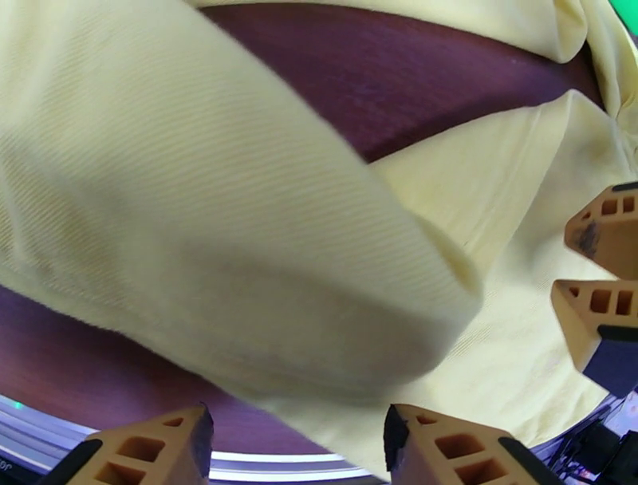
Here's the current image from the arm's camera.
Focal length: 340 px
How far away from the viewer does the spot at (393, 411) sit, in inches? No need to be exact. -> Around 3 in.
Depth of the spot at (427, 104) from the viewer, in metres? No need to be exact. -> 0.11 m, roughly.
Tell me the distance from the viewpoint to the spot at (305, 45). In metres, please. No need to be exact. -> Approximately 0.09 m.
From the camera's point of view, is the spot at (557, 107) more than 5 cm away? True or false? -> True.
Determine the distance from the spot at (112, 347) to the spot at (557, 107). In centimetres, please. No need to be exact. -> Estimated: 22 cm.
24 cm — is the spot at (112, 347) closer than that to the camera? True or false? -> True.
